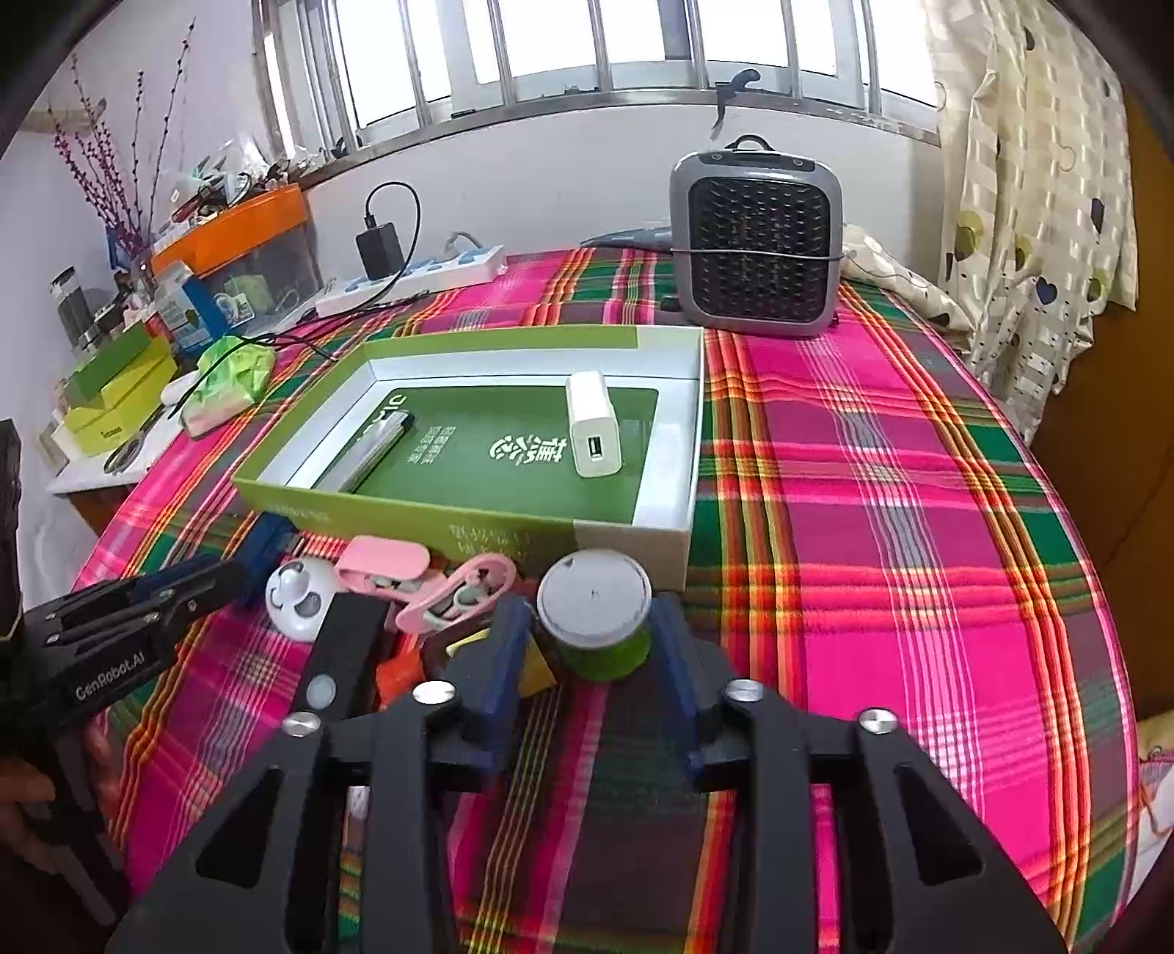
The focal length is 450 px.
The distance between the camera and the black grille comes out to 0.235 meters.
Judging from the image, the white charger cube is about 0.050 meters long.
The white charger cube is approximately 0.020 meters in width.
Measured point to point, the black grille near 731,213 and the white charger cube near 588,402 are 0.169 meters apart.
